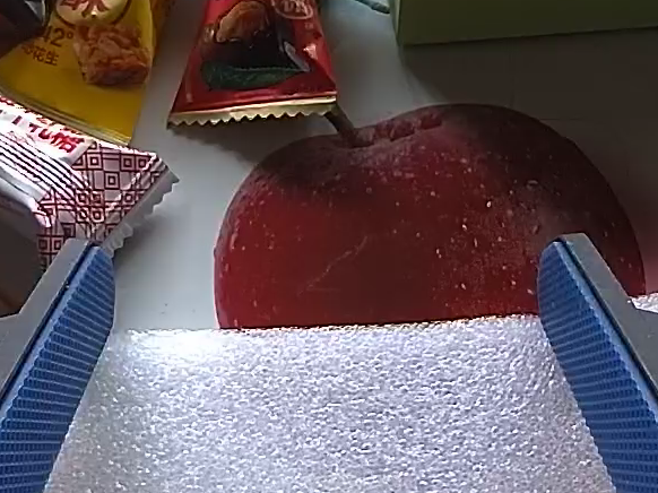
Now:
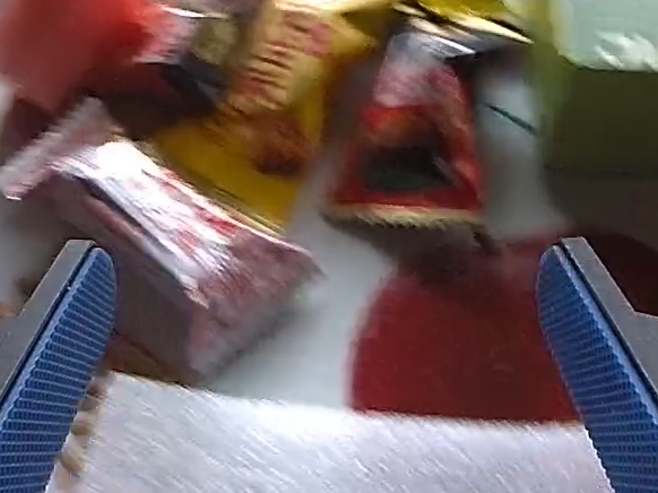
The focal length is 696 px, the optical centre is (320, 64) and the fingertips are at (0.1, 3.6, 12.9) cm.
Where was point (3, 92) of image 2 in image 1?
out of view
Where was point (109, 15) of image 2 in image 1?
out of view
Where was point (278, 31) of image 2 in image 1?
out of view
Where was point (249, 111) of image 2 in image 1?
[77, 22]
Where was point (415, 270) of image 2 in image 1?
[272, 166]
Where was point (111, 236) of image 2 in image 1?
out of view
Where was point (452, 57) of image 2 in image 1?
out of view
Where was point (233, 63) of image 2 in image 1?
out of view
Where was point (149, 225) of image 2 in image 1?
out of view
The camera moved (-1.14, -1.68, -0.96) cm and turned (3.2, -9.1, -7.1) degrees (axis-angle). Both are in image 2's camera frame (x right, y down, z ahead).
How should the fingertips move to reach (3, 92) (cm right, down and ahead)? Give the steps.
In image 1: out of view, so can't triangulate
Depth by eye ~ 19.4 cm
Right of the camera ~ -9.5 cm
Down from the camera ~ 0.8 cm
From the fingertips = (right, down, depth) - fingertips = (-9.5, 0.8, 19.4) - (0.1, 3.6, 12.9) = (-9.6, -2.8, 6.5) cm
Between the fingers? no
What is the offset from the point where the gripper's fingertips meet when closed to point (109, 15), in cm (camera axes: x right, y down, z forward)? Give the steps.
In image 1: out of view, so can't triangulate
Depth by eye ~ 18.3 cm
Right of the camera ~ -5.8 cm
Down from the camera ~ -1.3 cm
From the fingertips = (right, down, depth) - fingertips = (-5.8, -1.3, 18.3) - (0.1, 3.6, 12.9) = (-5.9, -4.9, 5.4) cm
Between the fingers? no
